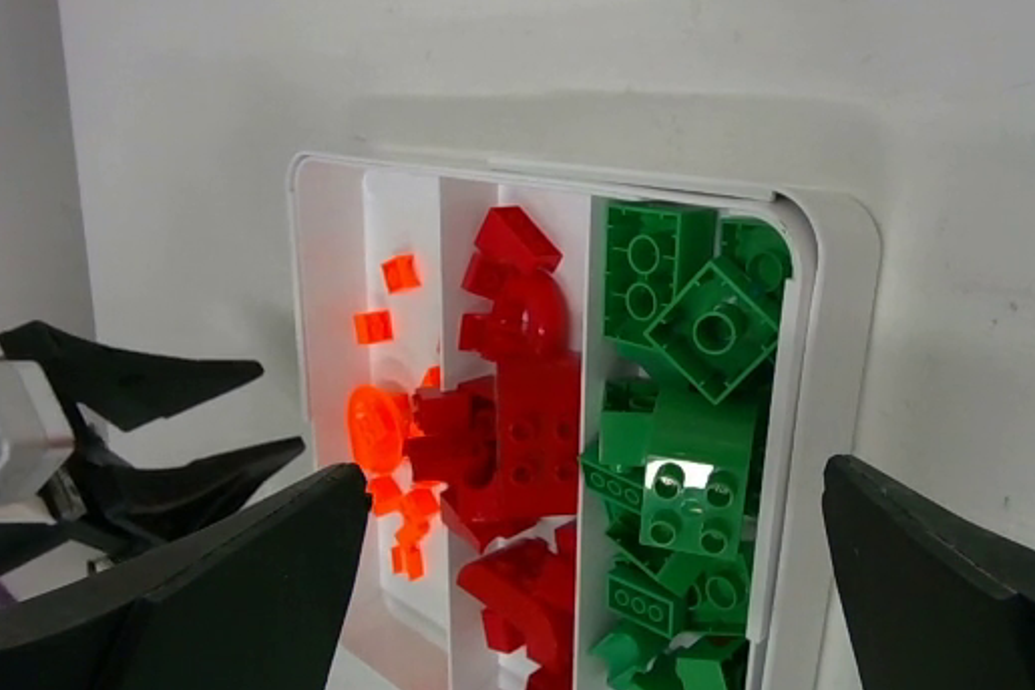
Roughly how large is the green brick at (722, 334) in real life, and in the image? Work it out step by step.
True span ≈ 3.3 cm
Opposite edges: (681, 292), (756, 368)
Span in the image = √((756 − 681)² + (368 − 292)²) = 107 px
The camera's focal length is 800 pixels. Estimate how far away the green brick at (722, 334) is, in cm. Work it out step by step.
Distance = focal length × true span / span in the image = 800 × 3.3 / 107 = 24.7 cm
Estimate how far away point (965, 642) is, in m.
0.087
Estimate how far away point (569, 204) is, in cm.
31.4
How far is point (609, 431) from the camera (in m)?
0.265
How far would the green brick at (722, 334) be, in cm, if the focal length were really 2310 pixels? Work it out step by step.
Distance = focal length × true span / span in the image = 2310 × 3.3 / 107 = 71.2 cm
